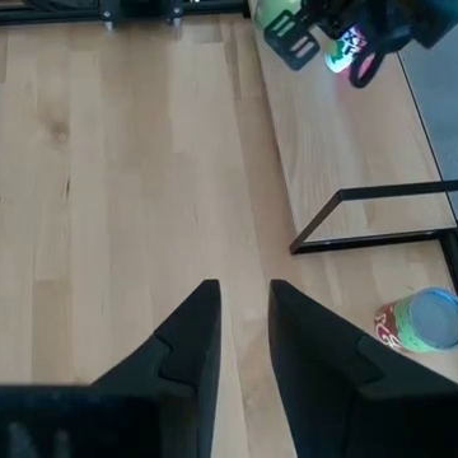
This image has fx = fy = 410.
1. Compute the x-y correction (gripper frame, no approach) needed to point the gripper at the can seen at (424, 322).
right by 223 millimetres and down by 188 millimetres
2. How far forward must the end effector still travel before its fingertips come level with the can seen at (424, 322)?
roughly 267 millimetres
